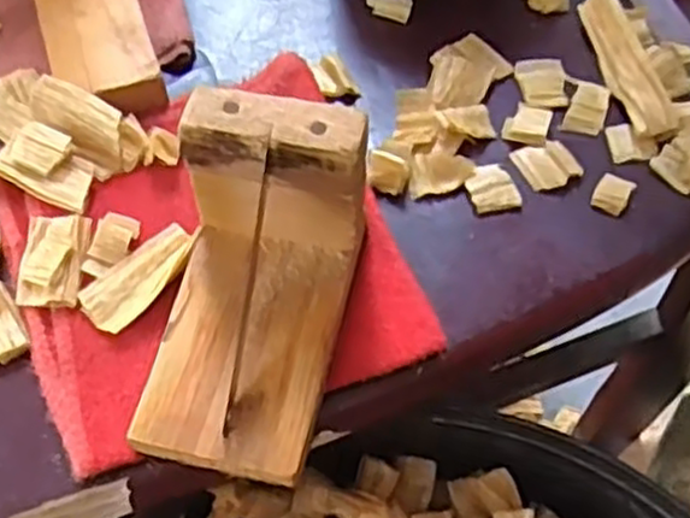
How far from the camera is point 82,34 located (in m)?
0.386

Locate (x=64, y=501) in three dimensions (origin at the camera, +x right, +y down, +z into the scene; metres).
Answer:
(-0.100, 0.087, 0.309)

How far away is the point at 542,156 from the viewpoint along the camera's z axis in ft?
1.219

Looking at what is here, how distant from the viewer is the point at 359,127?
0.282 meters

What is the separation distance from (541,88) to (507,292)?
3.97 inches

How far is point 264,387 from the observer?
306mm

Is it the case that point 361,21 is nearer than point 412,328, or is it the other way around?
point 412,328

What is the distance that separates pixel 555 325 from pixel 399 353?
0.069 meters

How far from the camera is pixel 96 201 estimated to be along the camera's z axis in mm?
359

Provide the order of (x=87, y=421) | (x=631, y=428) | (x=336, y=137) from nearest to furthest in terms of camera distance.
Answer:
(x=336, y=137) < (x=87, y=421) < (x=631, y=428)

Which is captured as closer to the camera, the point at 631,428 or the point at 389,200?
the point at 389,200

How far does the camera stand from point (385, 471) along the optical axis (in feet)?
1.267

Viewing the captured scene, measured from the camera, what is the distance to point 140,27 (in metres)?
0.389

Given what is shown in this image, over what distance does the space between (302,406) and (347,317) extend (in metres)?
0.046

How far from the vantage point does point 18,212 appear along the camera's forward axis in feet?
1.176

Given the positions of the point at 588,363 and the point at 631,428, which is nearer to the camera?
the point at 588,363

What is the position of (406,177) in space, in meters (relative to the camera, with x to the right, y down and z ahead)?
(0.025, -0.034, 0.366)

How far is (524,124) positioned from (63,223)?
7.82 inches

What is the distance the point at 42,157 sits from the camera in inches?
14.09

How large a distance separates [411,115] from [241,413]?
153 millimetres

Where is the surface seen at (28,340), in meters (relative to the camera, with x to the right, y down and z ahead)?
(-0.122, 0.031, 0.331)

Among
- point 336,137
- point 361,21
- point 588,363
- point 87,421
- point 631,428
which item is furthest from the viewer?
point 631,428

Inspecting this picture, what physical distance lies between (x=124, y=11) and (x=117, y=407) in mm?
184
